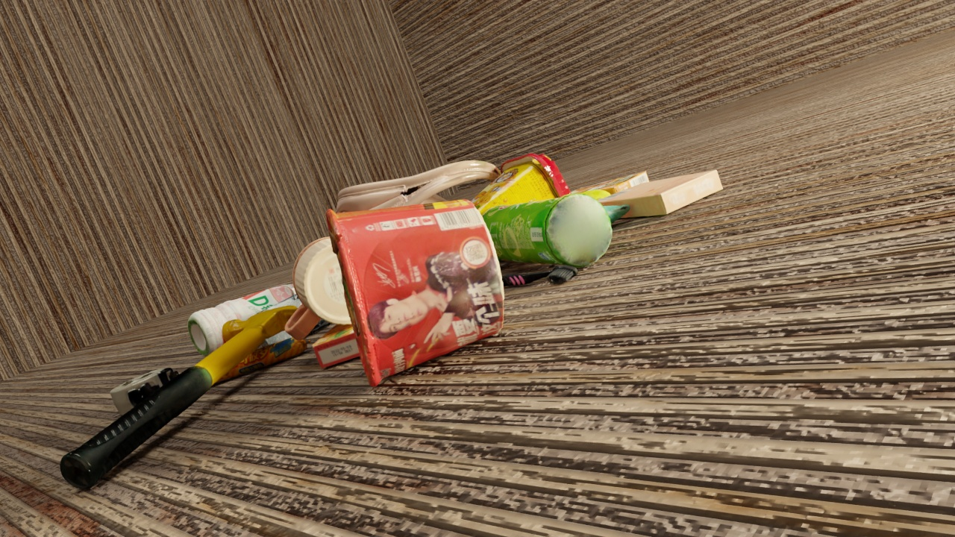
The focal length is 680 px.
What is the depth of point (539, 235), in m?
0.70
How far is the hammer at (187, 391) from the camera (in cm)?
65.8
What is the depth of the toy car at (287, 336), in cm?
85.7
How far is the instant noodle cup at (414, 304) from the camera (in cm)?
52.3
